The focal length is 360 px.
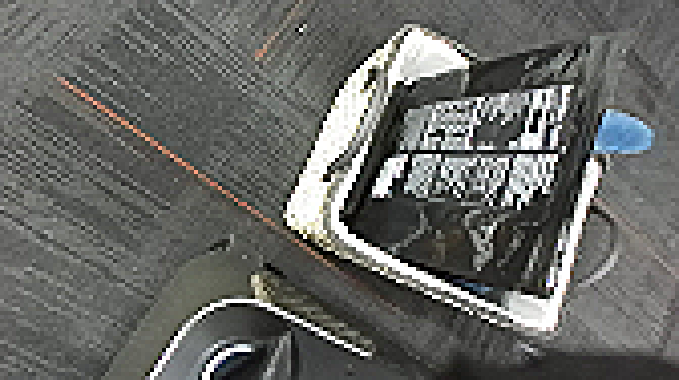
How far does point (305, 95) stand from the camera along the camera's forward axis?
580 mm

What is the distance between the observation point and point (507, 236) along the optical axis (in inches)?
12.95

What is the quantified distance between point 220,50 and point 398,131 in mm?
292

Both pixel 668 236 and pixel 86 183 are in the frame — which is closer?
pixel 86 183

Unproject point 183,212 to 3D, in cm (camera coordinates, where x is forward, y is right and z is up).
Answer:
(51.1, -21.3, -1.7)

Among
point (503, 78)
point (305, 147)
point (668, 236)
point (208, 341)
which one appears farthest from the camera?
point (668, 236)

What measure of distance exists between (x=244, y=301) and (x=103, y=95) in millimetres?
389

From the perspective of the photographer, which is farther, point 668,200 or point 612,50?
point 668,200

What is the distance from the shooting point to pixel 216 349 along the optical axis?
0.262 metres

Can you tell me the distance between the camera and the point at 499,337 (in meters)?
0.688

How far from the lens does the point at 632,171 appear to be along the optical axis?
0.842 metres

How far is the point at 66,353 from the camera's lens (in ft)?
1.488

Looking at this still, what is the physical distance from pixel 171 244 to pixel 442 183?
370 millimetres

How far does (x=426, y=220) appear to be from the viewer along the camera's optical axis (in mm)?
403

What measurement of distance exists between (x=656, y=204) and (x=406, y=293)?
0.711m

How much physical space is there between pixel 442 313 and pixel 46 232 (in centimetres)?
61.2

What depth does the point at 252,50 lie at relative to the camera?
0.556m

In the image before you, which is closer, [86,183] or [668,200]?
[86,183]

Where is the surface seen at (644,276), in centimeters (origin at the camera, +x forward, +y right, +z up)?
(83.6, 72.1, -17.9)

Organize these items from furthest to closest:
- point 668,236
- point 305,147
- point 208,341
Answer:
point 668,236, point 305,147, point 208,341

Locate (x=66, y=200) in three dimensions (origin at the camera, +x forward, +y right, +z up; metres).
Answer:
(0.464, -0.346, 0.000)

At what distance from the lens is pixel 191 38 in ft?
1.729

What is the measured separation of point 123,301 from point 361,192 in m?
0.352
